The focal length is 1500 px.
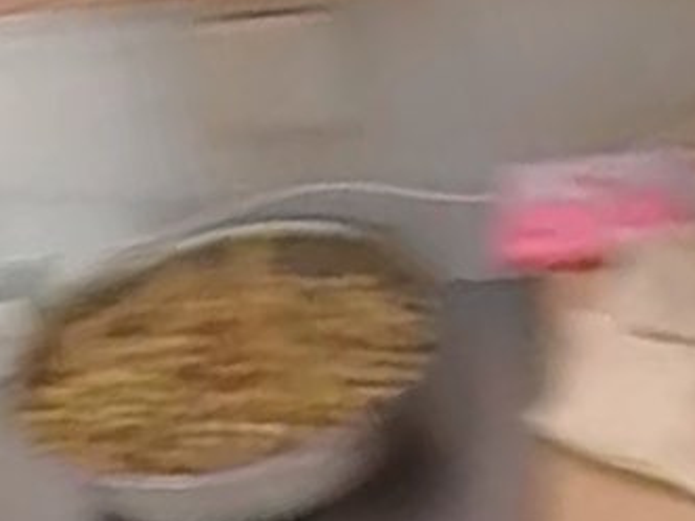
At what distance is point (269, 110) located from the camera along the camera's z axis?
1035 millimetres

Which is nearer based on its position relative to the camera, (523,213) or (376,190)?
(523,213)

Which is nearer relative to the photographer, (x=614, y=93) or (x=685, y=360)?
(x=685, y=360)

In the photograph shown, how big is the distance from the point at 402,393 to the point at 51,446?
0.204 m

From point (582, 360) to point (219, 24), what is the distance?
358 mm

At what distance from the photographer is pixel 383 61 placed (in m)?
1.002

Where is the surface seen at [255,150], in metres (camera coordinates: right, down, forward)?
(-0.066, -0.078, 1.061)

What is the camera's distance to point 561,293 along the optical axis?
0.829 m

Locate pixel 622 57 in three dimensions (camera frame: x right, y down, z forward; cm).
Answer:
(18.0, -13.3, 97.3)

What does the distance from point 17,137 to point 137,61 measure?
110 mm

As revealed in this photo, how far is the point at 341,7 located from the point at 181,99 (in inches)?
5.35

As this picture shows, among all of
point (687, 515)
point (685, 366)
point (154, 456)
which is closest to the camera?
point (687, 515)

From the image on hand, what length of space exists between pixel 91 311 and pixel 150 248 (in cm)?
9.3

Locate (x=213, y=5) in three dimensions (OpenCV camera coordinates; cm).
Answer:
(-8.7, -16.5, 96.3)

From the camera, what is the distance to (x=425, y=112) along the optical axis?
101.8 cm

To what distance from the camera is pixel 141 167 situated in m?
1.069

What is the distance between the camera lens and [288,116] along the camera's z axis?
3.410 ft

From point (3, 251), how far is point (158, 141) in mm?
155

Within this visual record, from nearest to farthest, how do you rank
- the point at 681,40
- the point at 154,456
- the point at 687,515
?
the point at 687,515 < the point at 154,456 < the point at 681,40

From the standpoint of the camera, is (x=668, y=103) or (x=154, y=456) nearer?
(x=154, y=456)

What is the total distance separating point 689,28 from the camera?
948 mm

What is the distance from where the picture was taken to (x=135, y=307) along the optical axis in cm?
92.0

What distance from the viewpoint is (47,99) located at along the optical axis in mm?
1018
